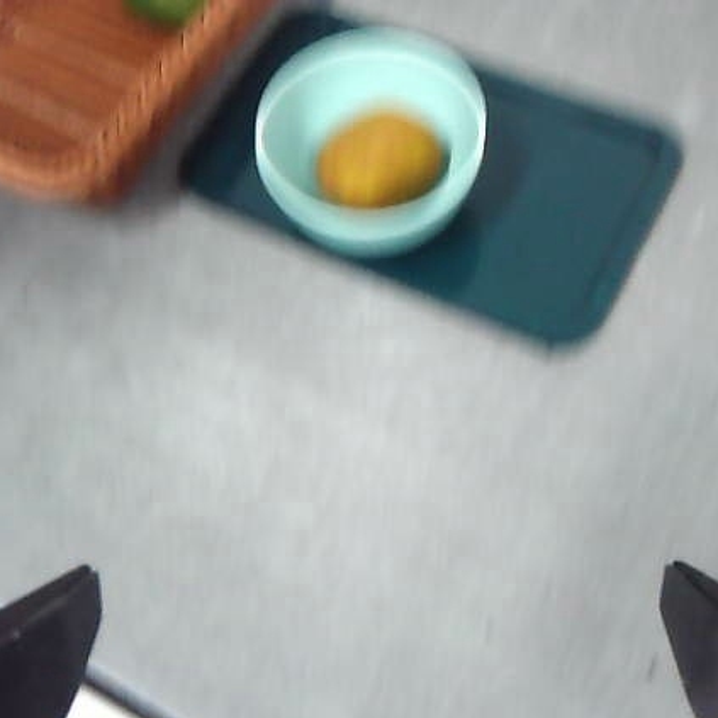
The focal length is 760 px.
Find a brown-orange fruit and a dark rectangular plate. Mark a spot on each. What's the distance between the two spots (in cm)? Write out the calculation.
Brown-orange fruit: pixel (379, 157), depth ≈ 39.7 cm
Dark rectangular plate: pixel (588, 204), depth ≈ 43.7 cm
Difference in the image plane ≈ 12.0 cm
Depth difference = 43.7 - 39.7 = 4.0 cm
Total distance = √(difference in the image plane² + depth difference²) = √(12.0² + 4.0²) = 12.6 cm
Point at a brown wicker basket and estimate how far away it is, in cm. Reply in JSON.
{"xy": [29, 77], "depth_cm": 48.9}
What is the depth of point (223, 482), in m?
0.398
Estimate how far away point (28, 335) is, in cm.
43.6
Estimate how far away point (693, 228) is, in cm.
43.1
